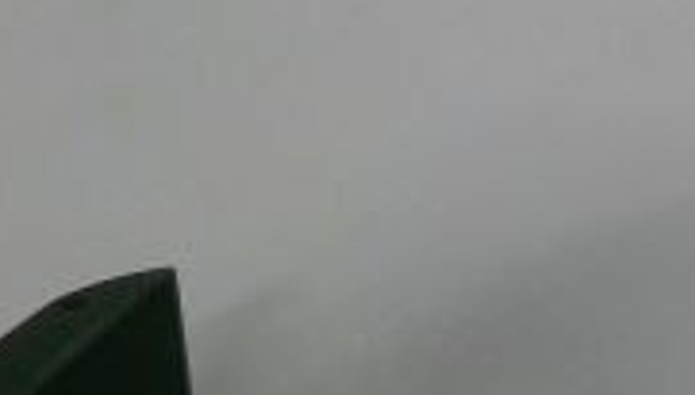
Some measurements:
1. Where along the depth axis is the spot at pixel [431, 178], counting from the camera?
13.6 cm
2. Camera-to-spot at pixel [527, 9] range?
15.2 cm
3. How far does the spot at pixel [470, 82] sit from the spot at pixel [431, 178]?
2.1 cm
